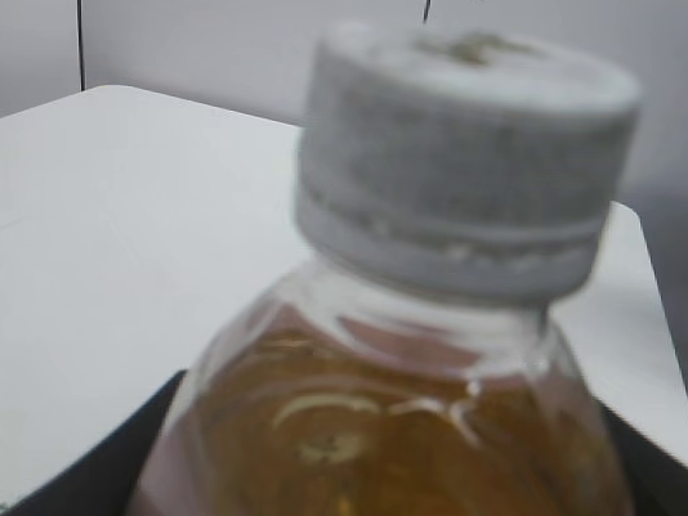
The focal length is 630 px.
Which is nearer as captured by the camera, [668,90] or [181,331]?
[181,331]

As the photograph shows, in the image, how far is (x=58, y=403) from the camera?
0.972ft

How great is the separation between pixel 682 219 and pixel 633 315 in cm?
20.9

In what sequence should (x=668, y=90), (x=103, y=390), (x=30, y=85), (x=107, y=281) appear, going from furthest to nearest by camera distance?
(x=30, y=85)
(x=668, y=90)
(x=107, y=281)
(x=103, y=390)

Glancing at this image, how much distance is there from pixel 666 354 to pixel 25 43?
645mm

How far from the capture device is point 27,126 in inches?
22.11

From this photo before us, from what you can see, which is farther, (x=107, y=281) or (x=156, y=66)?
(x=156, y=66)

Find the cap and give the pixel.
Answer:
[464, 155]

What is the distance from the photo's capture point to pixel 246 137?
0.610 m

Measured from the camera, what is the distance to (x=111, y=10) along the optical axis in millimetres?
661

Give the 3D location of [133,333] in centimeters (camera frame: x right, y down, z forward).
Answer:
(-11.2, 4.0, 34.4)

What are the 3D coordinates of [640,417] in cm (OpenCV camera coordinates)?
(15.7, 8.4, 33.9)

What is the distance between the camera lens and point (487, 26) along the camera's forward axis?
0.562 m

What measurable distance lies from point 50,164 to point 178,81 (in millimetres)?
216

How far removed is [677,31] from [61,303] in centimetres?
50.7

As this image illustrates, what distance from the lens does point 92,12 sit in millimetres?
668

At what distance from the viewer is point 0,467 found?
26.3 cm

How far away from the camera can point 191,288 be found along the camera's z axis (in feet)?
1.268
